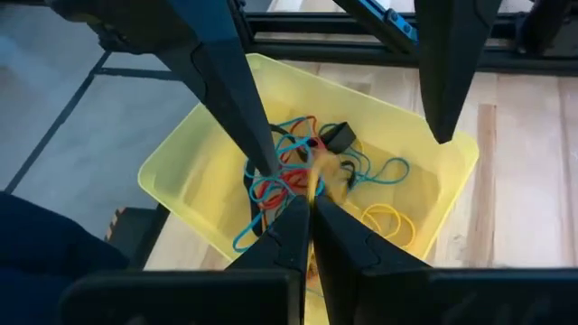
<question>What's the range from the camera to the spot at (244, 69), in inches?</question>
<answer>About 3.6 inches.</answer>
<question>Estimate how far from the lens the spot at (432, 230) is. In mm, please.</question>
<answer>About 265 millimetres from the camera.</answer>
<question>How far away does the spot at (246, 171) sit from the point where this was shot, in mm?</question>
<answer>323 millimetres.</answer>
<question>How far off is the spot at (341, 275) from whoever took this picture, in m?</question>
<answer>0.070 metres, roughly.</answer>
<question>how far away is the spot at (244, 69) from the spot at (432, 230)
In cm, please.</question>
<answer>Around 24.3 centimetres.</answer>
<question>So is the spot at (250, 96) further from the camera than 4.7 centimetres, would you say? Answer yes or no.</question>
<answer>Yes</answer>
